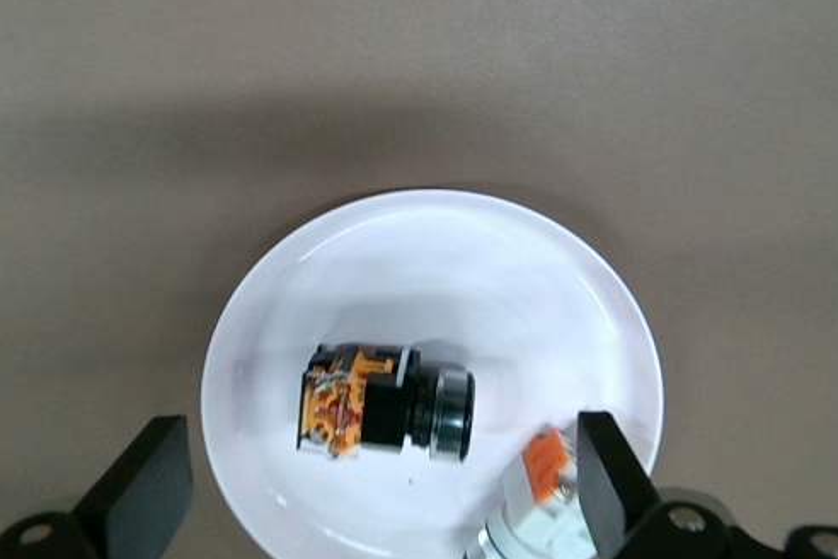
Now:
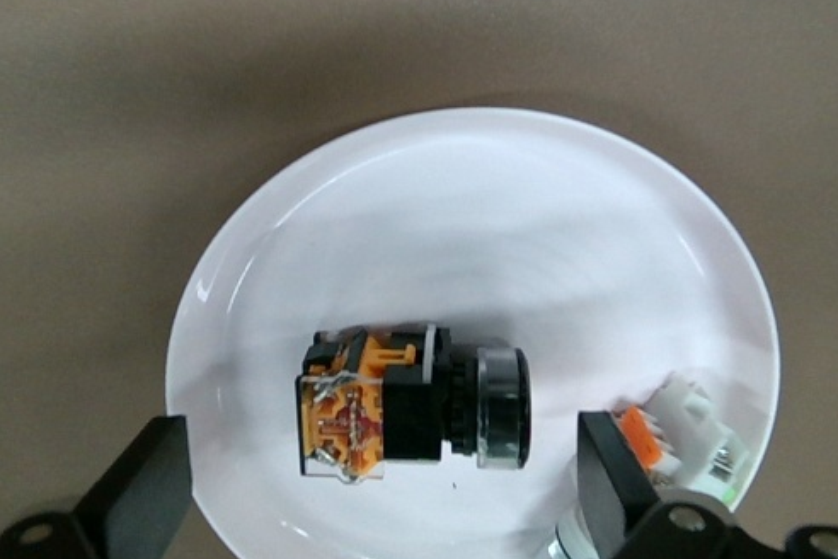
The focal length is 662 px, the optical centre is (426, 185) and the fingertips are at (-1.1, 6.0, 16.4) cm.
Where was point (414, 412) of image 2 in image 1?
[387, 408]
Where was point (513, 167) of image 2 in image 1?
[479, 236]
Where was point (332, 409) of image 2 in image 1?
[327, 400]
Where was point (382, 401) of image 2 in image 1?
[364, 397]
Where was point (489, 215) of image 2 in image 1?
[458, 270]
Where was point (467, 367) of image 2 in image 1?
[430, 381]
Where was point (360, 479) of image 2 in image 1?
[340, 457]
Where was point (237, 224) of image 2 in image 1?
[272, 257]
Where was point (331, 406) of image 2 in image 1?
[326, 397]
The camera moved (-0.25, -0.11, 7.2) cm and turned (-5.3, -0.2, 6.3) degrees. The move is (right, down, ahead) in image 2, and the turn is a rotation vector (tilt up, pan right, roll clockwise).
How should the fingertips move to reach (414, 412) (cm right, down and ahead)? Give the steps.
Match in image 1: (387, 408)
Lens distortion: small
Corrected for the turn = (387, 408) rotated by (5.3, 0.2, -6.3) degrees = (411, 344)
Parallax in y = 344 - 412 = -68 px
Pixels from centre = 344 - 185 = 159 px
Depth = (focal length · move down - pixels from centre · move ahead) / parallax = (662 · (-0.11) - 159 · 7.2) / (-68) = (-72.82 - 1144.8) / (-68) = -1217.62 / (-68) = 17.9 cm
Right of the camera = (x - centre x) · depth / focal length = (414 - 426) · 17.9 / 662 = -0.3 cm
Down from the camera = (y - centre y) · depth / focal length = (412 - 185) · 17.9 / 662 = 6.1 cm
From the fingertips = (right, down, depth) - fingertips = (-0.3, 6.1, 17.9) - (-1.1, 6.0, 16.4) = (0.8, 0.1, 1.5) cm
Between the fingers? maybe
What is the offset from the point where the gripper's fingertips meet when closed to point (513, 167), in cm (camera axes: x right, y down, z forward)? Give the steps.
Match in image 1: (479, 236)
Lens distortion: small
Corrected for the turn = (479, 236) rotated by (5.3, 0.2, -6.3) degrees = (483, 169)
Parallax in x = 483 - 513 = -30 px
Pixels from centre = 483 - 426 = 57 px
Depth = (focal length · move right - pixels from centre · move ahead) / parallax = (662 · (-0.25) - 57 · 7.2) / (-30) = (-165.5 - 410.4) / (-30) = -575.9 / (-30) = 19.2 cm
Right of the camera = (x - centre x) · depth / focal length = (513 - 426) · 19.2 / 662 = 2.5 cm
Down from the camera = (y - centre y) · depth / focal length = (167 - 185) · 19.2 / 662 = -0.5 cm
From the fingertips = (right, down, depth) - fingertips = (2.5, -0.5, 19.2) - (-1.1, 6.0, 16.4) = (3.6, -6.5, 2.8) cm
Between the fingers? no
